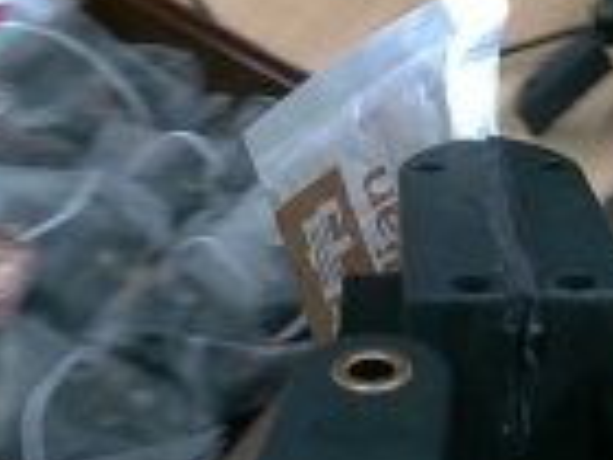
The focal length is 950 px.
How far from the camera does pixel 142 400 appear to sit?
7.68 inches

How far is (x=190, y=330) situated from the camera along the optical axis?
208mm

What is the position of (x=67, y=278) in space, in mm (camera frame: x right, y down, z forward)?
(-52, 11, 217)

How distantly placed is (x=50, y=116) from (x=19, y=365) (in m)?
0.07

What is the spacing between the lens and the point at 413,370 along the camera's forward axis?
77 millimetres

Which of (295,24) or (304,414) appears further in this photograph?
(295,24)

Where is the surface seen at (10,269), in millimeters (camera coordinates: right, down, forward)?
(-62, 9, 211)

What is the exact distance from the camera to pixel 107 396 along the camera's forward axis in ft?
0.64

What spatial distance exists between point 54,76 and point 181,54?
0.04 meters

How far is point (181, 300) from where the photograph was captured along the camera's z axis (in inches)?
8.38

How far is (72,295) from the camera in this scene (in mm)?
216

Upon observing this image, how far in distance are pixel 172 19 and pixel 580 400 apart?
0.689 ft

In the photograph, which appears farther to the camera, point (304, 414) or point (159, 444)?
point (159, 444)

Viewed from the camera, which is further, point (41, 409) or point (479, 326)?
point (41, 409)

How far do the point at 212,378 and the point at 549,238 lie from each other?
118 millimetres

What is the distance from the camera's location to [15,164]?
234 mm

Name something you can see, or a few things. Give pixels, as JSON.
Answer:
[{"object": "white sachet", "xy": [374, 151]}]

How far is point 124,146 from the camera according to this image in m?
0.24
